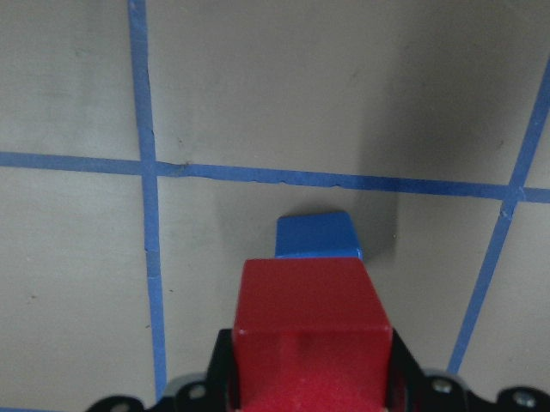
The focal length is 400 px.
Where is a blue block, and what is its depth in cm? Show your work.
Position in the image: (325, 235)
Edges: (277, 234), (356, 235)
Apparent span = sqrt((356 - 277)^2 + (235 - 234)^2) = 79 px
Physical span: about 4.8 cm
Depth = focal length * physical span / apparent span = 400 * 4.8 / 79 = 24.3 cm
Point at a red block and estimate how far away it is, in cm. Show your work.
Position in the image: (312, 330)
Edges: (234, 335), (391, 335)
Apparent span = 391 - 234 = 157 px
Physical span: about 4.9 cm
Depth = focal length * physical span / apparent span = 400 * 4.9 / 157 = 12.5 cm
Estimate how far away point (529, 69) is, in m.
0.227
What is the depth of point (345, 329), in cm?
12.4
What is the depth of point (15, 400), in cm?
34.6
